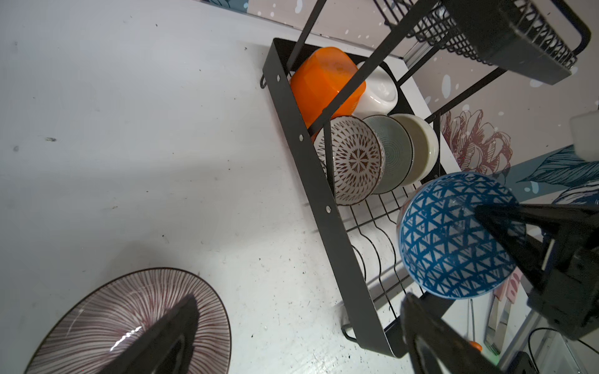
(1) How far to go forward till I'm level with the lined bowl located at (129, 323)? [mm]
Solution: Approximately 55 mm
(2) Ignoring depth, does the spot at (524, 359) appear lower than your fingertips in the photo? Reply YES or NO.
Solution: YES
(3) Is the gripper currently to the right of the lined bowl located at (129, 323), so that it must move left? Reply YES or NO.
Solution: YES
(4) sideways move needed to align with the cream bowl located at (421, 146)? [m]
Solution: Right: 0.186 m
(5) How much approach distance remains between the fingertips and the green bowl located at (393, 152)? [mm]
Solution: Approximately 230 mm
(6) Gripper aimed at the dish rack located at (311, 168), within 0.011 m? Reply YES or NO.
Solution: NO
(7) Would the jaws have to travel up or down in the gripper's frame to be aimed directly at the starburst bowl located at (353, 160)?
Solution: Down
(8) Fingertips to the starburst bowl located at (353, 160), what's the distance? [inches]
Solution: Approximately 9.5 in
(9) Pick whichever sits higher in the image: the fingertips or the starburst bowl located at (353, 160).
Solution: The starburst bowl located at (353, 160)
